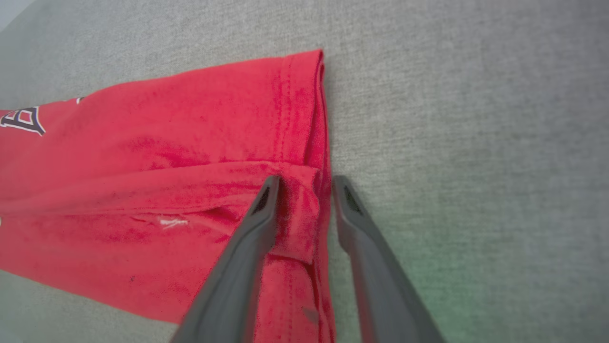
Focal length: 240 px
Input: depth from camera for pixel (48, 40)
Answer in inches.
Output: ~9.4 in
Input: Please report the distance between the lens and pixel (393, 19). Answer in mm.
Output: ~104 mm
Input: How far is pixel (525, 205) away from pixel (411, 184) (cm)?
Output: ~4.0 cm
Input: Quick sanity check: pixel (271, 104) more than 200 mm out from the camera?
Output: no
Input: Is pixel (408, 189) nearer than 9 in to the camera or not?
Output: yes
